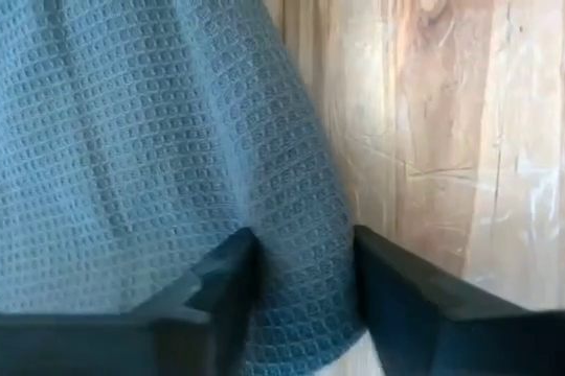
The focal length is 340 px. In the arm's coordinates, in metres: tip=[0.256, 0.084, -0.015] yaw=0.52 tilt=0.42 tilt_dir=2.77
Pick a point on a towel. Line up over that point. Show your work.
Towel: at (147, 157)
Spot straight below the gripper: (303, 247)
Error right in the image ≈ -0.059 m
Error up in the image ≈ 0.030 m
Image right, in the arm's axes = (cos(yaw), sin(yaw)) = (cos(0.52), sin(0.52)) = (0.868, 0.497)
Image up, in the arm's axes = (-sin(yaw), cos(yaw)) = (-0.497, 0.868)
Move = error right × image right + error up × image up = -0.059 × (0.868, 0.497) + 0.030 × (-0.497, 0.868) = (-0.066, -0.003) m
Target = tip + move = (0.256, 0.084) + (-0.066, -0.003) = (0.190, 0.081) m
Distance to move = √((-0.066)² + (-0.003)²) = 0.066 m
Lined up before moving (within 0.02 m)? 0.066 ≥ 0.02, so no
